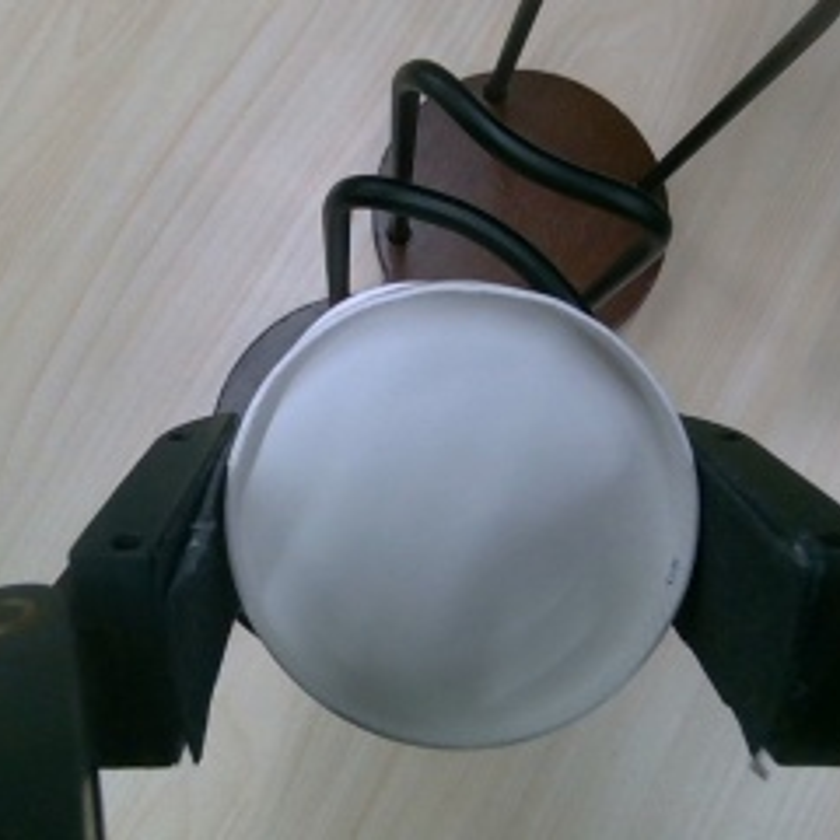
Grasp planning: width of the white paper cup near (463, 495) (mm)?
52 mm.
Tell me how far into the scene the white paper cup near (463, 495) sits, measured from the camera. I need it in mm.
85 mm.
